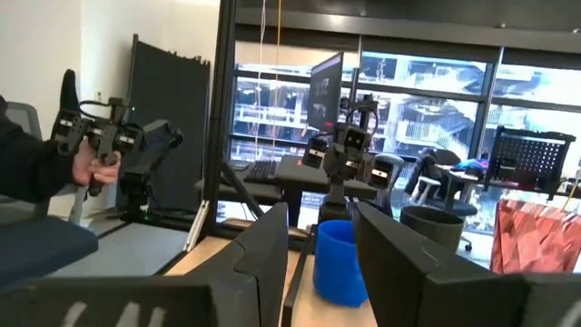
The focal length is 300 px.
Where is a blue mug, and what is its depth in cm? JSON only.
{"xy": [338, 278], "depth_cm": 36.2}
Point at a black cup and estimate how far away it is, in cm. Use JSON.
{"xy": [437, 223], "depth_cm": 34.7}
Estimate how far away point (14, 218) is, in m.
1.487
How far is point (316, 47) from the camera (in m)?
4.059
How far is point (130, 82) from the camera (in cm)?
302.7
